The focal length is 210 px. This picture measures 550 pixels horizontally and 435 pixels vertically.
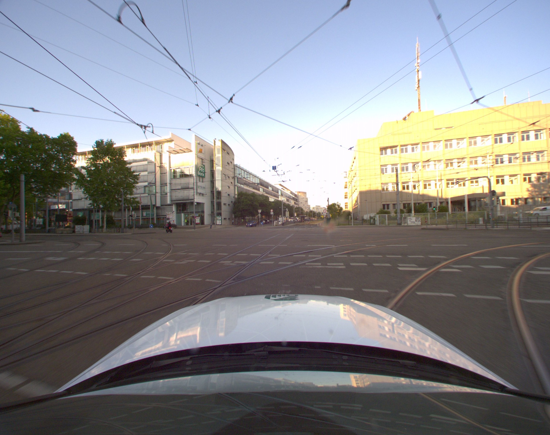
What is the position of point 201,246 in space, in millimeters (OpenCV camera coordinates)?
(-4932, 1916, 13169)

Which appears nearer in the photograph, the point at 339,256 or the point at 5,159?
the point at 339,256

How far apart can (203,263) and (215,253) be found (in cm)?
238

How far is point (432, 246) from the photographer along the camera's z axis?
10.5 meters

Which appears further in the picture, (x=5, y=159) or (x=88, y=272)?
(x=5, y=159)

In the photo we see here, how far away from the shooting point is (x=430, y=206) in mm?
49577

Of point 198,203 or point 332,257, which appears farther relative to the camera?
point 198,203

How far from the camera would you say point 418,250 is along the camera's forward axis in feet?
30.4

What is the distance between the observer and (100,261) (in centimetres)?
862

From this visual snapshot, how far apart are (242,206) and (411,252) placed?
56.8 m

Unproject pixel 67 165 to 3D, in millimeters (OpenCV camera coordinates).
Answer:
(-43764, -10465, 42686)

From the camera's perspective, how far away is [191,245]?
1423 centimetres

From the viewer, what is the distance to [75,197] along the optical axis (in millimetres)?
68762

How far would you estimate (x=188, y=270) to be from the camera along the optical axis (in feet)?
22.0

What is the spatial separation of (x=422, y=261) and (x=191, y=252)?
34.1 ft

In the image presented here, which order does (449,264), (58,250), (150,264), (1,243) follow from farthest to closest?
(1,243), (58,250), (150,264), (449,264)

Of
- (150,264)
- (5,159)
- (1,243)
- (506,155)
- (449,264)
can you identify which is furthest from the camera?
(506,155)

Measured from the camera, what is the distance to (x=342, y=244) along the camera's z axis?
12.3m

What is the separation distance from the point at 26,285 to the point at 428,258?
12414 millimetres

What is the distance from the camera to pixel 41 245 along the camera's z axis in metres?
17.0

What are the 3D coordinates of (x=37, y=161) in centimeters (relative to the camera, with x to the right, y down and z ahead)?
(-4853, -1077, 4138)

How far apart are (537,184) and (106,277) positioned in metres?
72.4

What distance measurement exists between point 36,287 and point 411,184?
2384 inches
